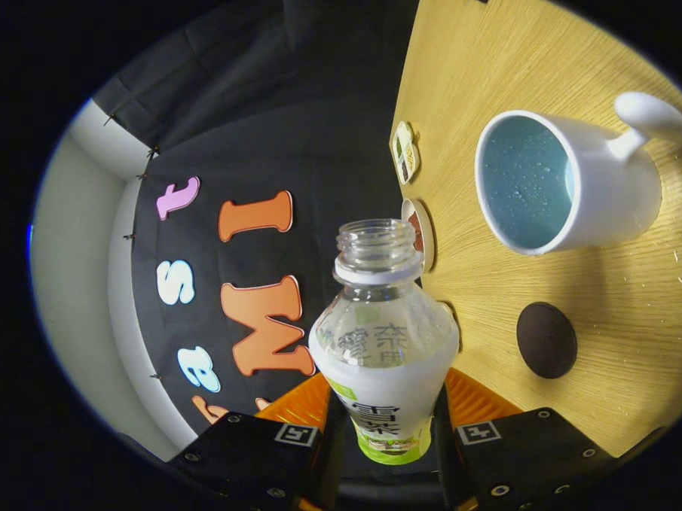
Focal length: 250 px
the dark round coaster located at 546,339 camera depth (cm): 17
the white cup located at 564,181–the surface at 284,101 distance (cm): 124
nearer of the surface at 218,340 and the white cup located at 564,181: white cup located at 564,181
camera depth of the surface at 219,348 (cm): 79
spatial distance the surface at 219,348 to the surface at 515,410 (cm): 96
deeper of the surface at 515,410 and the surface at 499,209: surface at 499,209
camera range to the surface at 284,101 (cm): 95
